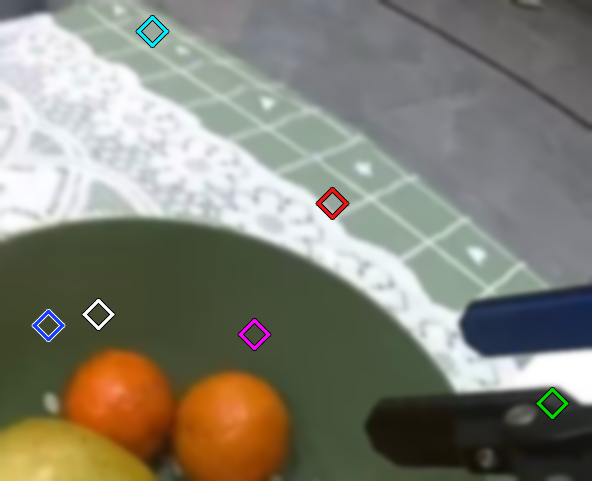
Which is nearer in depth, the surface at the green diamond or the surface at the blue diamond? The surface at the green diamond
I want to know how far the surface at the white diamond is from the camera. 0.248 m
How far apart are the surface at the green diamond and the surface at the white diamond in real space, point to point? 0.172 m
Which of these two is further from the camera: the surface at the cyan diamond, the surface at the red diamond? The surface at the cyan diamond
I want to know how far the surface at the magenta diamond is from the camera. 0.266 m
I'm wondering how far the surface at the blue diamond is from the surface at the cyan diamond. 0.415 m
